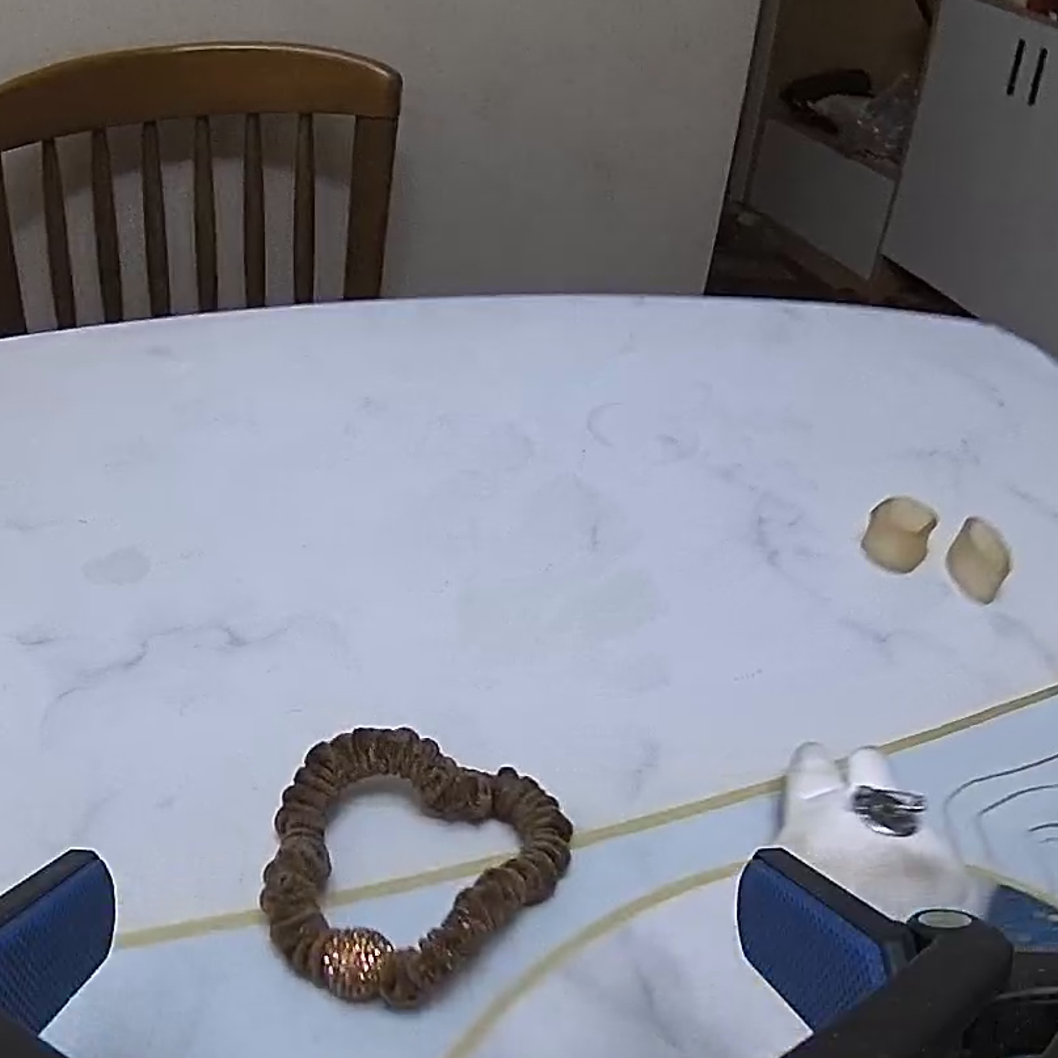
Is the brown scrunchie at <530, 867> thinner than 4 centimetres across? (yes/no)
No.
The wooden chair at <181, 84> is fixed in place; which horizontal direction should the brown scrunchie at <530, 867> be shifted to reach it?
Left.
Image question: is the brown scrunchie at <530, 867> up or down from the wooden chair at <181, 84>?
Down.
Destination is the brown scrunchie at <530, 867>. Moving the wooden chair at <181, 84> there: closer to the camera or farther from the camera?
Closer.
